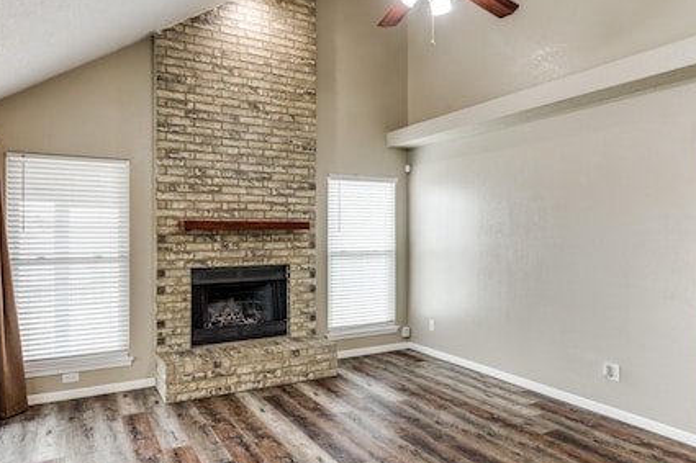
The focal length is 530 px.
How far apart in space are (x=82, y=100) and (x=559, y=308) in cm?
459

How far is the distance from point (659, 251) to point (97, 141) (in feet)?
15.6

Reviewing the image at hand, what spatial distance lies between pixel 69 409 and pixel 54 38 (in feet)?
9.61

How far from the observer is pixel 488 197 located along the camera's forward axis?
17.2 ft

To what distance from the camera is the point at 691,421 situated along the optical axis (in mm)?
3512

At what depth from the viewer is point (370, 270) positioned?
6.26m

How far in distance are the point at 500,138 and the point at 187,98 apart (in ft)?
10.0

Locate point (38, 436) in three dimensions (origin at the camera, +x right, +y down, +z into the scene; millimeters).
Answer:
(-2243, 1490, 3923)

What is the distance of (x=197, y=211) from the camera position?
5.17 m

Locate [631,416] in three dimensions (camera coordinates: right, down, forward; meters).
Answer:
(2.16, 1.41, 3.91)

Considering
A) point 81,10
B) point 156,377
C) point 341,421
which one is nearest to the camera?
point 81,10

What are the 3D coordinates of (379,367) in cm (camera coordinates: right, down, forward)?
(35, 147, 566)

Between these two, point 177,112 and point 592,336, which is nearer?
point 592,336

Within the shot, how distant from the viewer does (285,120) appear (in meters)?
5.65

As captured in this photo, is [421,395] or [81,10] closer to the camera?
[81,10]

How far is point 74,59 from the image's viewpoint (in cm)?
441

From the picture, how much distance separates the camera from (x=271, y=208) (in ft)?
18.2

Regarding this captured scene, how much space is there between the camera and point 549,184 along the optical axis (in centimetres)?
459

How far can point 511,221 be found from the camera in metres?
4.99

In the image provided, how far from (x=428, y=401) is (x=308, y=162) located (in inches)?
110

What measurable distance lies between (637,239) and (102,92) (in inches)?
185

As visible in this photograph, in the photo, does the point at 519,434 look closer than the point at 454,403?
Yes

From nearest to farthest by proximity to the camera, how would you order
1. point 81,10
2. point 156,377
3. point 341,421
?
point 81,10, point 341,421, point 156,377
